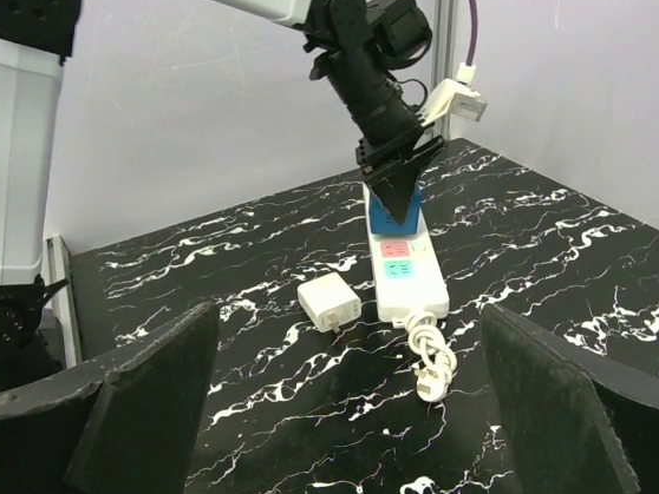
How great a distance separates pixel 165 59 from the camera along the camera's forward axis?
679 mm

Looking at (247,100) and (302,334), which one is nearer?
(302,334)

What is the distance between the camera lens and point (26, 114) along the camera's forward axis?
1.103 ft

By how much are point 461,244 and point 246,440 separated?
0.383 meters

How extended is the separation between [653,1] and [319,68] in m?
0.422

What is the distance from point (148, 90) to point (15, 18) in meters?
0.389

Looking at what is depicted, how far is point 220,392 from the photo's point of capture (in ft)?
1.523

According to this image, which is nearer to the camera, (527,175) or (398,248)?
(398,248)

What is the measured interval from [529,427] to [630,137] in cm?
66.8

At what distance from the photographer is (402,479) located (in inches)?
14.73

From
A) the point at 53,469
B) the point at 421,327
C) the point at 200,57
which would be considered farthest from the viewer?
the point at 200,57

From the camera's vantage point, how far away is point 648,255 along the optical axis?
585mm

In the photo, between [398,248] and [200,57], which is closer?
[398,248]

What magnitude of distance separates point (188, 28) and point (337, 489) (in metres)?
0.627

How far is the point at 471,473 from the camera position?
1.221 feet

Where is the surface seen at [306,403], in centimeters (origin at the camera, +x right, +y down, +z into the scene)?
(-2.2, 15.1, 44.3)

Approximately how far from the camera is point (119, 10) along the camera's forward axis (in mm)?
626

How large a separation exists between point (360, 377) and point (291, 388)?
2.77 inches

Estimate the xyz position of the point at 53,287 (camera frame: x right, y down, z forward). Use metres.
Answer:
(-0.299, 0.044, 0.513)

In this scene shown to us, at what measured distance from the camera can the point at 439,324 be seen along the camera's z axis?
51.5cm

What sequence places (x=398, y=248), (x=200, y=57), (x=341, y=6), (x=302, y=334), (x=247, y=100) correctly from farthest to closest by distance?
(x=247, y=100) → (x=200, y=57) → (x=398, y=248) → (x=302, y=334) → (x=341, y=6)

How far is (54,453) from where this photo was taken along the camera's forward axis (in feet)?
0.230

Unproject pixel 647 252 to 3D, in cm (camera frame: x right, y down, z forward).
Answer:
(42.4, 0.8, 58.9)
